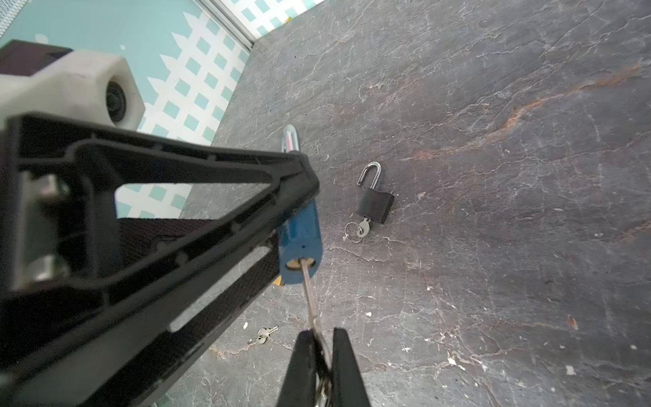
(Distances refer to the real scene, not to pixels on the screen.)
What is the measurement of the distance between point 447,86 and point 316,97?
205mm

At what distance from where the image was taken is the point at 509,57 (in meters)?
0.245

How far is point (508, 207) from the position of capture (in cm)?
20.4

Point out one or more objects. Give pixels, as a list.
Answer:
- key (309,295)

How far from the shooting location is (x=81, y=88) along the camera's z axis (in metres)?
0.108

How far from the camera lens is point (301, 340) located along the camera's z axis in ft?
0.283

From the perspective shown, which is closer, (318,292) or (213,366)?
(318,292)

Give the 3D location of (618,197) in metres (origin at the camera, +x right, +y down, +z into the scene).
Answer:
(0.185, -0.004, 0.169)

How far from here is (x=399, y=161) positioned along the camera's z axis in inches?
11.02

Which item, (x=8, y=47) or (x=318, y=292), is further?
(x=318, y=292)

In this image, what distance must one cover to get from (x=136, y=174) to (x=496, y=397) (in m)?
0.226

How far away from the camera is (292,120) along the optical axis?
1.434 ft

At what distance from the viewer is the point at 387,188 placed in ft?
0.912

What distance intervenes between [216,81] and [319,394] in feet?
2.538

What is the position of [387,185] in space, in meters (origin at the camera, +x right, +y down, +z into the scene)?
(0.065, -0.018, 0.279)

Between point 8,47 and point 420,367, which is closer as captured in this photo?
point 8,47

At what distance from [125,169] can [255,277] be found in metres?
0.060

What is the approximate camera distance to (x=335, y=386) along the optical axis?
7.0 cm
